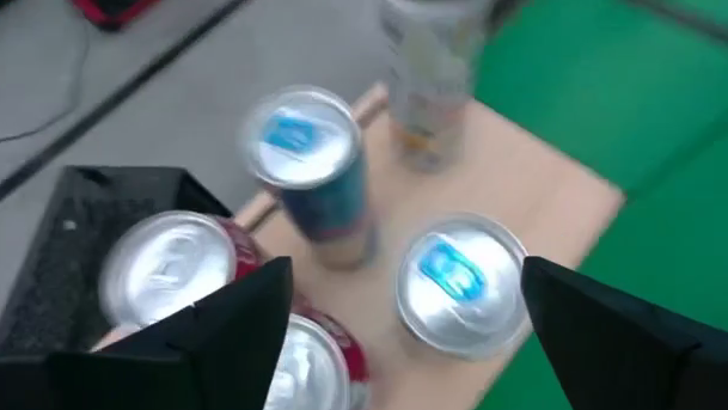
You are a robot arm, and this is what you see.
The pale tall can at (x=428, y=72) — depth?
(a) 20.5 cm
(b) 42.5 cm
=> (a) 20.5 cm
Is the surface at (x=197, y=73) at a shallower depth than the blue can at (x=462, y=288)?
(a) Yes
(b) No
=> (b) No
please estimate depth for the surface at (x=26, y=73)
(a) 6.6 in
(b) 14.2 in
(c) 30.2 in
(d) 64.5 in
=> (d) 64.5 in
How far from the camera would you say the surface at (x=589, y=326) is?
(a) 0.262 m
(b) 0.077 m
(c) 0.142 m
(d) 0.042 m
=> (b) 0.077 m
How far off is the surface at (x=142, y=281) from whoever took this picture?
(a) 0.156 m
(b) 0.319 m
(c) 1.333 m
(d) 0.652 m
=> (a) 0.156 m
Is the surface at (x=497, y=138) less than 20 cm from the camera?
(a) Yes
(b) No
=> (b) No
